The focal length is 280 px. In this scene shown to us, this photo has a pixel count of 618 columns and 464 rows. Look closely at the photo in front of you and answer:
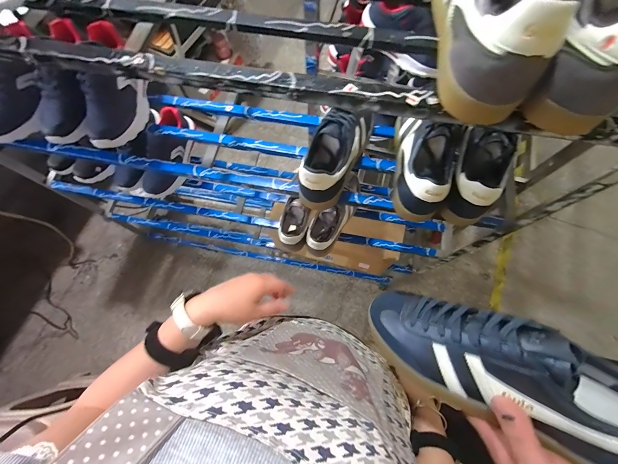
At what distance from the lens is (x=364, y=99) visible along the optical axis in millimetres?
290

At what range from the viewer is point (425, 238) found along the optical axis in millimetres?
1441

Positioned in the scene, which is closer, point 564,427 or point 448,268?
point 564,427

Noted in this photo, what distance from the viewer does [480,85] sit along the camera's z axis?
9.21 inches

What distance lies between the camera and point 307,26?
0.321 meters

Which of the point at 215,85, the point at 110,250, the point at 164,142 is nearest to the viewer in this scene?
the point at 215,85

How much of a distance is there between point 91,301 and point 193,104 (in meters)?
1.237

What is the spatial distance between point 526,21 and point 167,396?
1.176 ft

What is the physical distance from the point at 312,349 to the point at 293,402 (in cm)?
13.6

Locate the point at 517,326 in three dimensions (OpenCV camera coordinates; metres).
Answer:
(0.187, 0.085, 0.249)

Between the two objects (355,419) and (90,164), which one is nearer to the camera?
(355,419)

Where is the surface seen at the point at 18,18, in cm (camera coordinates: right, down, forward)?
(-57.5, -42.2, 54.9)

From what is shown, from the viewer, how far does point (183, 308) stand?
1.157 feet

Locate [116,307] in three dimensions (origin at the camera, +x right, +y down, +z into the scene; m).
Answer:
(-0.923, 0.363, 1.328)

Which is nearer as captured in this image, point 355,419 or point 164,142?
point 355,419

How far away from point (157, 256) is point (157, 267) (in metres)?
0.051

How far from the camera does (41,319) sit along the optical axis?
131.9 centimetres

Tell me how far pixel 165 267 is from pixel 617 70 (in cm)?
152.7

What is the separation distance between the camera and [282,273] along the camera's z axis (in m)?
1.358

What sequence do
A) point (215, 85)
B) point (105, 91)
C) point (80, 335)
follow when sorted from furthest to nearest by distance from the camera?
1. point (80, 335)
2. point (105, 91)
3. point (215, 85)

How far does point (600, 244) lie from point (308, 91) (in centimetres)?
182.9

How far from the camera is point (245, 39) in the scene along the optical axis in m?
1.407

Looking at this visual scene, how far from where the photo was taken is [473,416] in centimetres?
29.4
